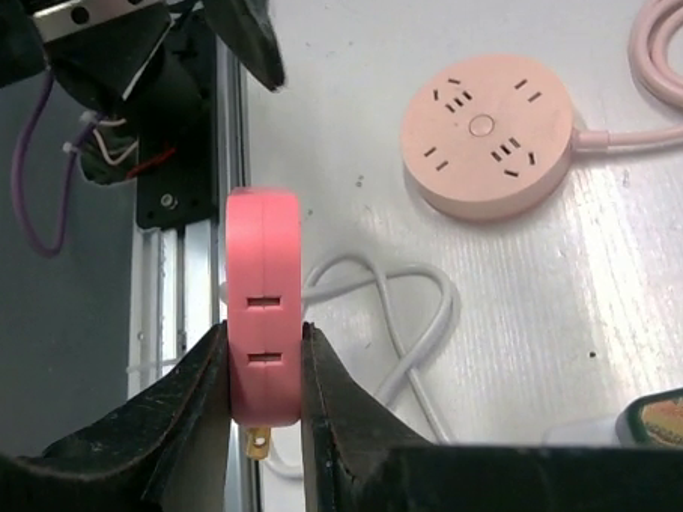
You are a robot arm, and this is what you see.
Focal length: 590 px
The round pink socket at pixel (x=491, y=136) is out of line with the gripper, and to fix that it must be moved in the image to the left.
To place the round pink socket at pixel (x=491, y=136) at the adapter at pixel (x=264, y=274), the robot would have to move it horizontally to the left in the image.
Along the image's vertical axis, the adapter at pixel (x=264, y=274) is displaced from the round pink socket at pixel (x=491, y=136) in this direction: down.
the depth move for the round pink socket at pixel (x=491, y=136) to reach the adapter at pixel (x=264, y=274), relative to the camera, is closer
